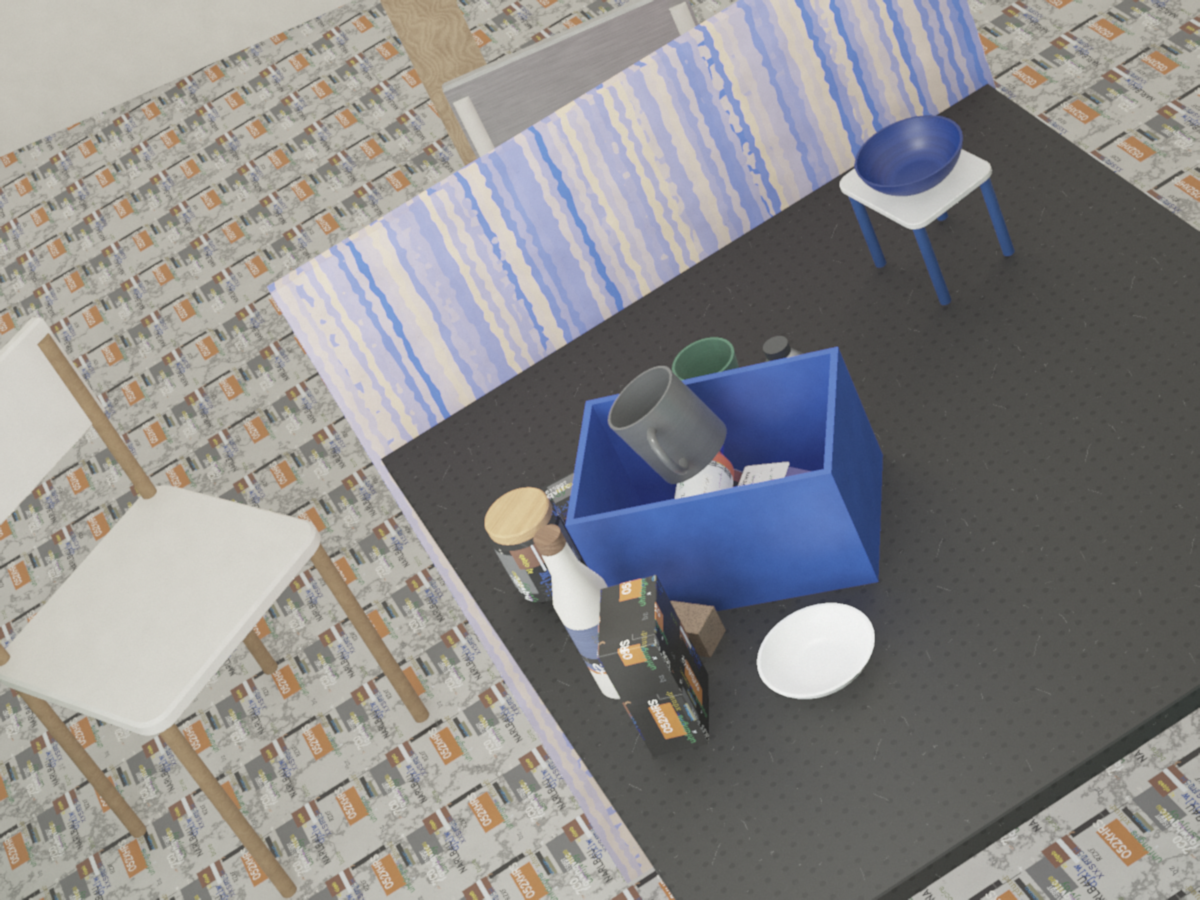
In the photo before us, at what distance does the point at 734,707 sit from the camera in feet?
8.414

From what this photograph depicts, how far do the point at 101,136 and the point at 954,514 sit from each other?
154.10 inches

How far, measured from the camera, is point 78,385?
12.821ft

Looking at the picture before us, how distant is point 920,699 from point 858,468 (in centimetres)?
28.8

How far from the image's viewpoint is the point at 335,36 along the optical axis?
19.729 ft

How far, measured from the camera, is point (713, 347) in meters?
2.866

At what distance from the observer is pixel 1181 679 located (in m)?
2.369

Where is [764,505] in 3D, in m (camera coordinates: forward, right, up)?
(2.557, 0.174, -0.059)

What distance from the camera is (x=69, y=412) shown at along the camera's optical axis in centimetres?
391.9

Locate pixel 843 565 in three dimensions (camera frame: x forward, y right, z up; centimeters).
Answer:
(260.7, 26.3, -12.5)

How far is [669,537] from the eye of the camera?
2.606 metres

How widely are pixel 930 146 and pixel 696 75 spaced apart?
31.9cm

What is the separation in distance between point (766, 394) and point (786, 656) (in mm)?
311

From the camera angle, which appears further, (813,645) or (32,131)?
(32,131)

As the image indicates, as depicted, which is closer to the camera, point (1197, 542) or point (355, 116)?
point (1197, 542)

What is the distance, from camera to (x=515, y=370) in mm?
3135

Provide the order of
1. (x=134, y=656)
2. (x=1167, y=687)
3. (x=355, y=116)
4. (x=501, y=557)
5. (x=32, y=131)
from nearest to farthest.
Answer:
(x=1167, y=687)
(x=501, y=557)
(x=134, y=656)
(x=355, y=116)
(x=32, y=131)
